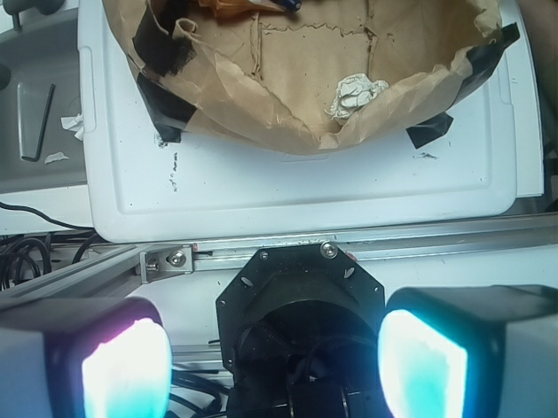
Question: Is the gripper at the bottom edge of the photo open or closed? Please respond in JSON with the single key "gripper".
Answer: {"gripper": "open"}

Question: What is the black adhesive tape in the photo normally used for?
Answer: It is normally used for holding or fastening things together.

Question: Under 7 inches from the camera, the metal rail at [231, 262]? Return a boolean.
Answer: false

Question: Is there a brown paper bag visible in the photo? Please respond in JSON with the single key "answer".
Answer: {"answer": "yes"}

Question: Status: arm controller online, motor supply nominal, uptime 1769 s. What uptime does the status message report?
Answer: The reported uptime is 1769 s.

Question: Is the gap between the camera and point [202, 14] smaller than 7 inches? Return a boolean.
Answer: false

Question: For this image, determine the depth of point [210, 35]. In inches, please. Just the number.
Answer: 10.3

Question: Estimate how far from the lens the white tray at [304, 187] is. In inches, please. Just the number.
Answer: 10.5

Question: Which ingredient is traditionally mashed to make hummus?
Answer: Chickpeas

